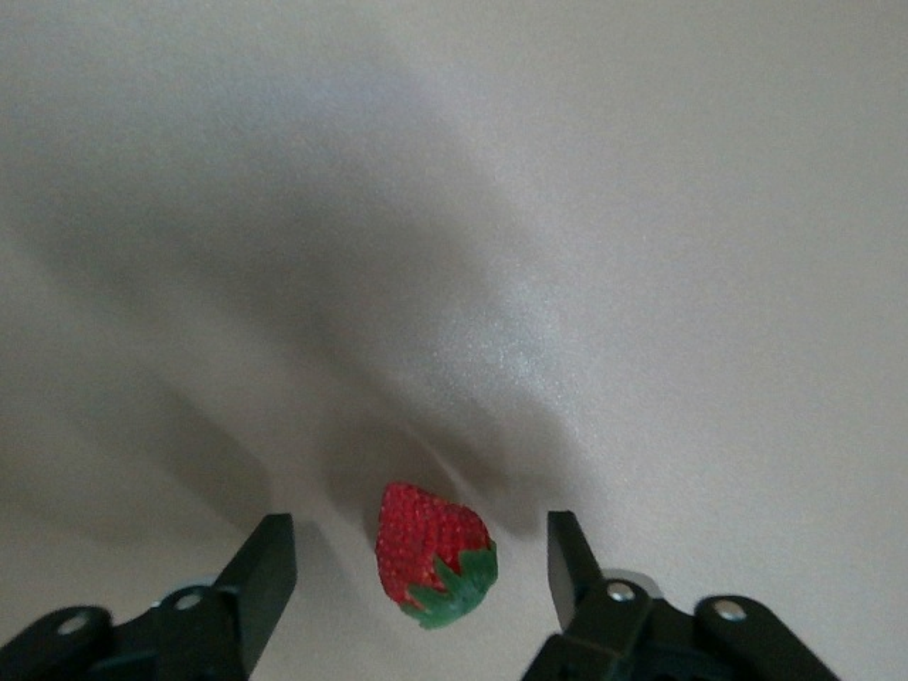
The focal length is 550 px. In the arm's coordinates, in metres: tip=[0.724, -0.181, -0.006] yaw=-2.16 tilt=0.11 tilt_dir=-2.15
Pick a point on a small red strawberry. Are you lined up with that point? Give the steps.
Small red strawberry: at (436, 556)
Where the gripper would land: (421, 542)
Gap right in the image ≈ 0.003 m
Gap up in the image ≈ 0.010 m (measured in the arm's xy plane; from this camera angle, the point appears below the landing spot)
Image right, in the arm's axes = (cos(yaw), sin(yaw)) = (cos(-2.16), sin(-2.16)) = (-0.556, -0.831)
Image up, in the arm's axes = (-sin(yaw), cos(yaw)) = (0.831, -0.556)
Move = gap right · image right + gap up · image up = 0.003 · (-0.556, -0.831) + 0.010 · (0.831, -0.556) = (0.007, -0.008) m
Target = tip + move = (0.724, -0.181) + (0.007, -0.008) = (0.731, -0.189) m
Length of the move = √(0.007² + (-0.008)²) = 0.011 m
Lined up (within 0.02 m)? 0.011 < 0.02, so yes
